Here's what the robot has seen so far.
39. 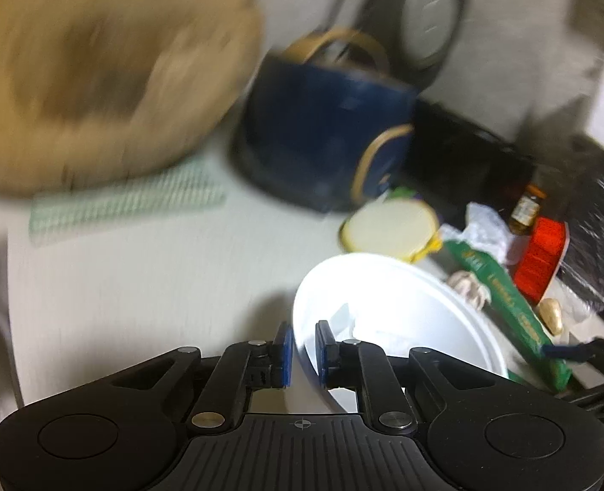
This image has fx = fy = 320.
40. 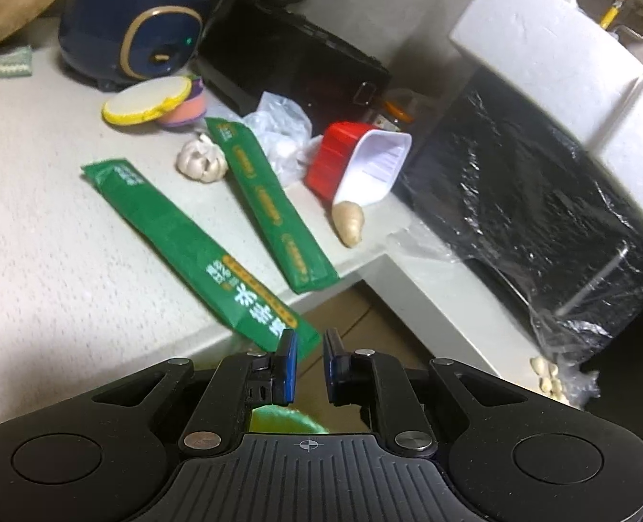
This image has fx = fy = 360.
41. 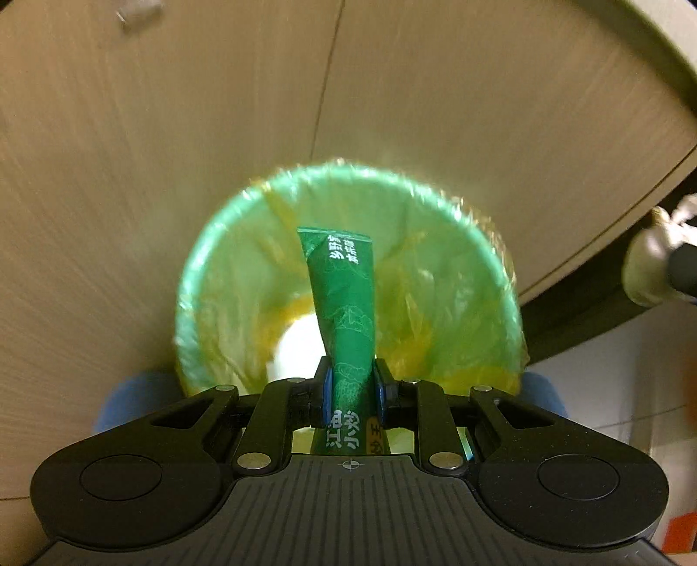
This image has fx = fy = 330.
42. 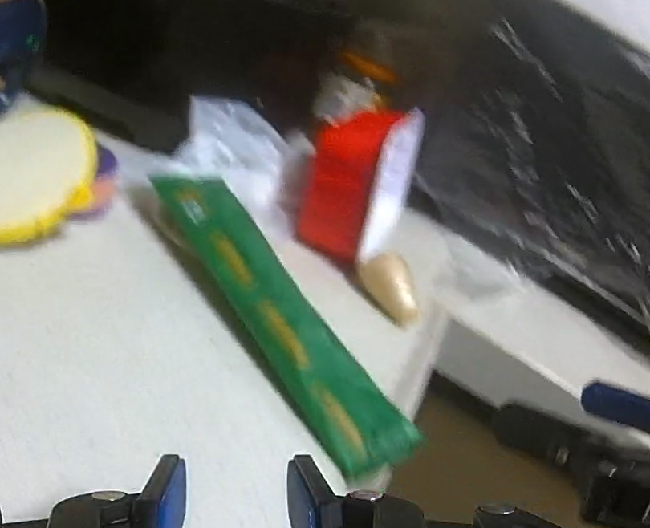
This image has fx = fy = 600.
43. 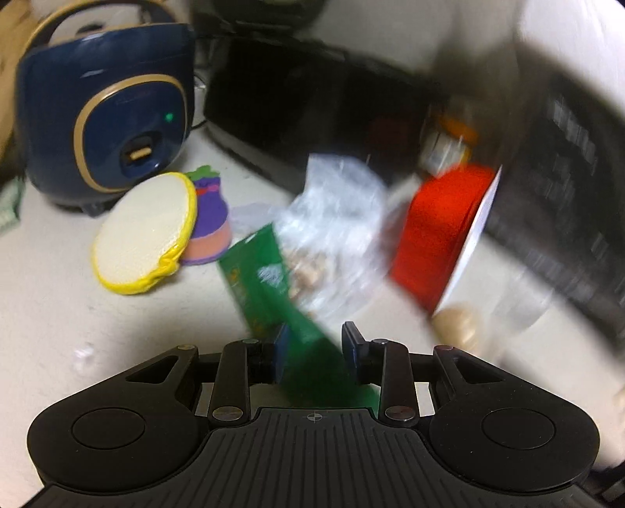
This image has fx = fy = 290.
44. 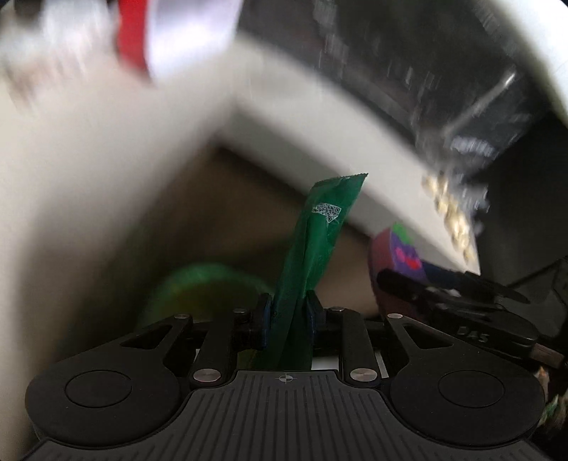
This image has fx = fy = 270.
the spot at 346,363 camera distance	6.4 centimetres
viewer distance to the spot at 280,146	26.3 centimetres
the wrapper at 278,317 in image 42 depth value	34.2 centimetres
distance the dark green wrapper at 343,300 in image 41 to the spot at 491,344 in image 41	21.5 centimetres
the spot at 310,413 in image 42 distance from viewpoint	31.3 centimetres
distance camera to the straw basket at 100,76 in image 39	25.8 centimetres
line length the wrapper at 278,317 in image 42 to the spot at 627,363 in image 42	43.7 centimetres
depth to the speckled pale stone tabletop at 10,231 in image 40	19.4 centimetres
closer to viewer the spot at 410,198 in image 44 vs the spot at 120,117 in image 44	The spot at 120,117 in image 44
